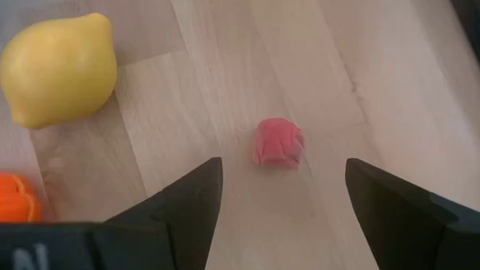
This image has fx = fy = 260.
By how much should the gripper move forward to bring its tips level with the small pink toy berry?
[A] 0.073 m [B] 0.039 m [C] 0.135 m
[B] 0.039 m
